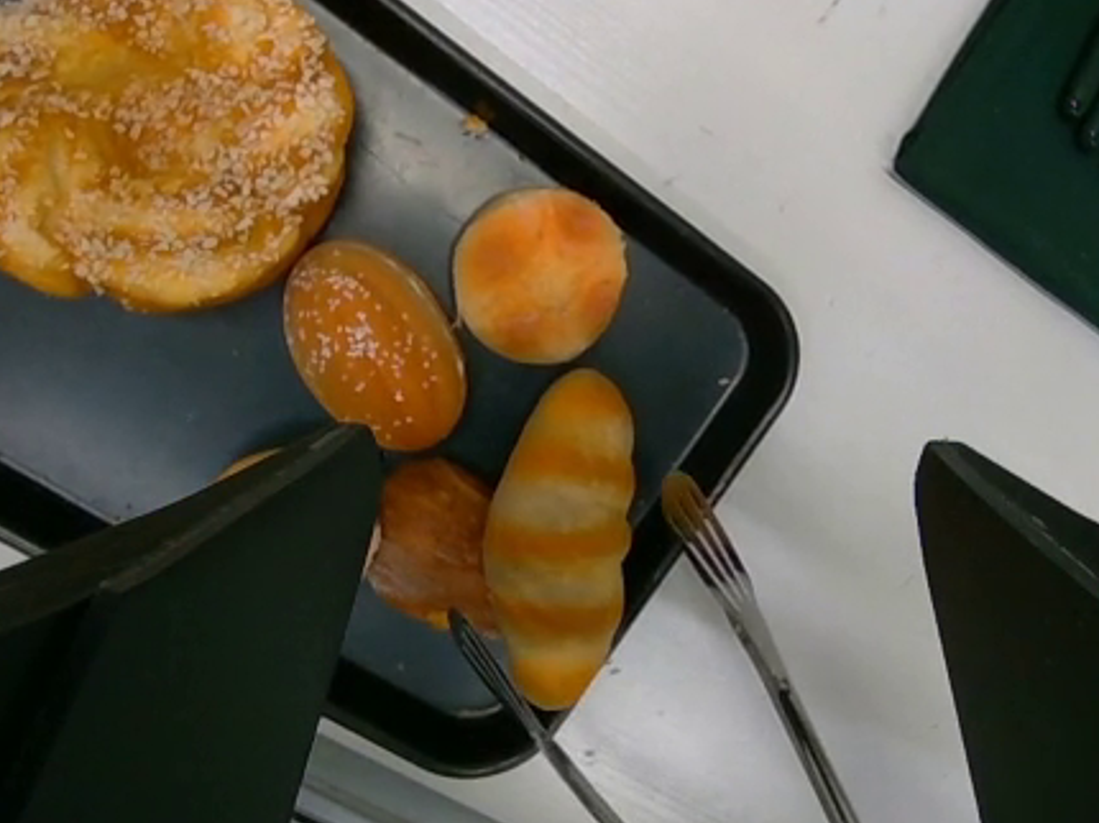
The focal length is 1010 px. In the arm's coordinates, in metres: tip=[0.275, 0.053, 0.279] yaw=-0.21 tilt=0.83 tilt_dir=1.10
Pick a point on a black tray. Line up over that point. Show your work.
Black tray: pixel (54, 420)
Going straight down, the gripper lands at: (497, 333)
Offset right in the image ≈ -0.161 m
Offset up in the image ≈ -0.032 m
Image right, in the arm's axes = (cos(yaw), sin(yaw)) = (cos(-0.21), sin(-0.21)) = (0.978, -0.208)
Image up, in the arm's axes = (-sin(yaw), cos(yaw)) = (0.208, 0.978)
Move = offset right × image right + offset up × image up = -0.161 × (0.978, -0.208) + (-0.032) × (0.208, 0.978) = (-0.164, 0.002) m
Goal = tip + move = (0.275, 0.053) + (-0.164, 0.002) = (0.111, 0.055) m
Distance to move = √((-0.164)² + 0.002²) = 0.164 m
Lined up before moving (within 0.02 m)? 0.164 ≥ 0.02, so no
